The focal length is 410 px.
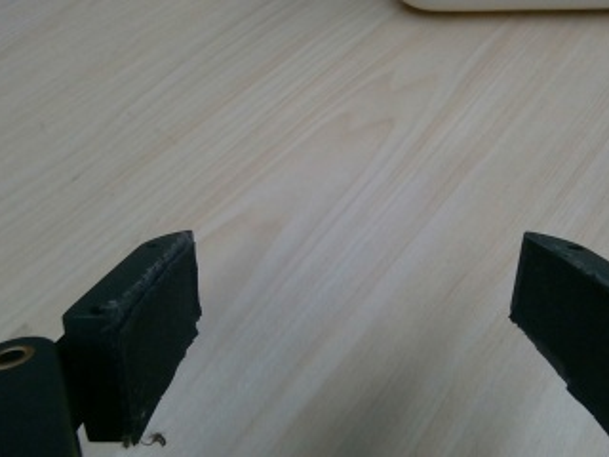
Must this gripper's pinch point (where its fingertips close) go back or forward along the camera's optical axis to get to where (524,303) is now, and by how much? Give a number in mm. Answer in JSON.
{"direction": "back", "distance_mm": 20}

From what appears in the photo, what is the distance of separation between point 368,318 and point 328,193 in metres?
0.06

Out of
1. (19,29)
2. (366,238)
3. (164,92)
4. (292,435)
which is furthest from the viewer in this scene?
(19,29)

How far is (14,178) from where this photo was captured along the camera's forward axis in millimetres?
225

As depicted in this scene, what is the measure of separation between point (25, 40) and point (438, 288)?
1.060 feet

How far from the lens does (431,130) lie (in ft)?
0.67

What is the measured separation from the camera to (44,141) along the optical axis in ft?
0.78

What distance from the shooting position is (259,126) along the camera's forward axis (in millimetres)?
220

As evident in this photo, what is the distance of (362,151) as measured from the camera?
0.662ft

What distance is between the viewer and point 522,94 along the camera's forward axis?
20.8 cm

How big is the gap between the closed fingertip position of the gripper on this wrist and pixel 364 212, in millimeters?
73

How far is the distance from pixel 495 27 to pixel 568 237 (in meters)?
0.14

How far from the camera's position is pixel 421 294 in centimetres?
16.0

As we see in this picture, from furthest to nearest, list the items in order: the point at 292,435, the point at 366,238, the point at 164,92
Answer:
the point at 164,92 > the point at 366,238 > the point at 292,435

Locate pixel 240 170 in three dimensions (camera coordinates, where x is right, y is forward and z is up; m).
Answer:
(-0.031, 0.206, 0.029)

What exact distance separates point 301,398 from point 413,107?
0.15m

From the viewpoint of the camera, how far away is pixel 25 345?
6.5 centimetres

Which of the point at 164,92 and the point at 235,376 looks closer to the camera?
the point at 235,376

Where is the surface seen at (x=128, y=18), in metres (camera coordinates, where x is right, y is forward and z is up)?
(-0.124, 0.294, 0.148)

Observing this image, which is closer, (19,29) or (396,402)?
(396,402)

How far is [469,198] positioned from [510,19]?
0.14m

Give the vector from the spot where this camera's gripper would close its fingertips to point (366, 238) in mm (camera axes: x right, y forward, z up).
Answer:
(13, 64, 3)

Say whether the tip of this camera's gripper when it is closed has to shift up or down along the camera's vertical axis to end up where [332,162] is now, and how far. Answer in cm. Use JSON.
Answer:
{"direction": "up", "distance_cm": 3.9}

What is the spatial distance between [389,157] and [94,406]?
0.16 metres

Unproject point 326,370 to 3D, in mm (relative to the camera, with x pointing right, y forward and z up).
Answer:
(8, 151, -52)

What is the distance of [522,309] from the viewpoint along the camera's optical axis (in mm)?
94

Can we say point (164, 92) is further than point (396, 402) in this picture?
Yes
